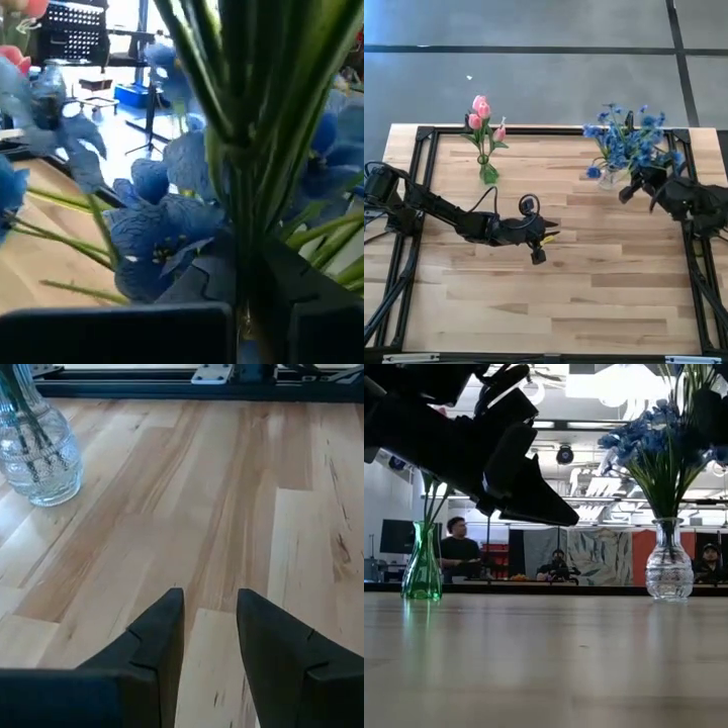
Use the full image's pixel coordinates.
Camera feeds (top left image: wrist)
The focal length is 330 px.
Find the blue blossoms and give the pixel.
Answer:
[158,233]

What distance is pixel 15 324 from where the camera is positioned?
37mm

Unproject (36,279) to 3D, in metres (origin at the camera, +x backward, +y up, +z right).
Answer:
(-0.419, -0.119, -0.176)

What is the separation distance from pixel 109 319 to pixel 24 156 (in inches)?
29.80

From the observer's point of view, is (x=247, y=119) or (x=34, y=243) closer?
(x=247, y=119)

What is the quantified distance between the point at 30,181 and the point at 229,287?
64.0 centimetres

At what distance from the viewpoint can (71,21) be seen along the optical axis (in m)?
2.233

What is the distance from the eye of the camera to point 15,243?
1.562ft

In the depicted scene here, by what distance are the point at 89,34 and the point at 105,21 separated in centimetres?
15.1

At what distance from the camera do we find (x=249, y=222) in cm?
8.9

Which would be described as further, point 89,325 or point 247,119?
point 247,119

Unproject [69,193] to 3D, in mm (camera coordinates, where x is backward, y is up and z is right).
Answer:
(-616, -21, -201)

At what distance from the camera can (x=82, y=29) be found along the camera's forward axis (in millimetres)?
2300

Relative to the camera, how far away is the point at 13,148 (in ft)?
2.356

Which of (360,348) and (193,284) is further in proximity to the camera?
(193,284)

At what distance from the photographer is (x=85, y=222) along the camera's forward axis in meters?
0.542

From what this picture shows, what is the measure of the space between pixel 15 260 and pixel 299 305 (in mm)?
460

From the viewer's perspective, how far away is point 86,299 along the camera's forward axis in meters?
0.398
